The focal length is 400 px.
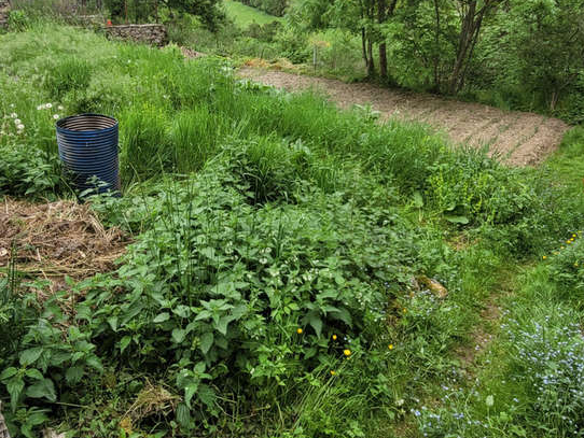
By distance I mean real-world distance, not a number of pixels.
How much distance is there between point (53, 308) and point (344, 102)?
7.65 m

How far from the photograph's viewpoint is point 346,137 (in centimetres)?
487

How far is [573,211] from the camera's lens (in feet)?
14.4

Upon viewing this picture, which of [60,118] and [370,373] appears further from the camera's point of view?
[60,118]

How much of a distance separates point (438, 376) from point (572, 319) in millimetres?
1114

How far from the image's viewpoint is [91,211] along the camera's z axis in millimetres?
2791

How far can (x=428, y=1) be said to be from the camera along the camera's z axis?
337 inches

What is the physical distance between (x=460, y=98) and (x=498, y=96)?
76cm

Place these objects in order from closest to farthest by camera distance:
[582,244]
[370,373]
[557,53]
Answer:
[370,373], [582,244], [557,53]

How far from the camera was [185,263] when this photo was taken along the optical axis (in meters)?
2.20

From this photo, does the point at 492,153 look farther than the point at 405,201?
Yes

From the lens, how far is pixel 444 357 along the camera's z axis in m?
2.69

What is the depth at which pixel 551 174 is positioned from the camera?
5.46 m

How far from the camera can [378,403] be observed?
7.88 feet

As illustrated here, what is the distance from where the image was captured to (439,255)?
3517 mm

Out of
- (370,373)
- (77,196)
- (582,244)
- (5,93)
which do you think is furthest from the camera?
(5,93)

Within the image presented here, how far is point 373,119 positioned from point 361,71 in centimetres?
714

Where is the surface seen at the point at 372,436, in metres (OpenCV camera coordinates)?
(0.38, 1.03, 2.23)

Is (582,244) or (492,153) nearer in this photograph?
(582,244)

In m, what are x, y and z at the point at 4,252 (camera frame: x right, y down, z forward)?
(-1.67, 0.17, 2.27)

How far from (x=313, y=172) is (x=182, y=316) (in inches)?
87.8

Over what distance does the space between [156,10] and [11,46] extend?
11.0 m

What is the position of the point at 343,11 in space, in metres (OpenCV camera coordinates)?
(1.14, -4.79, 8.59)
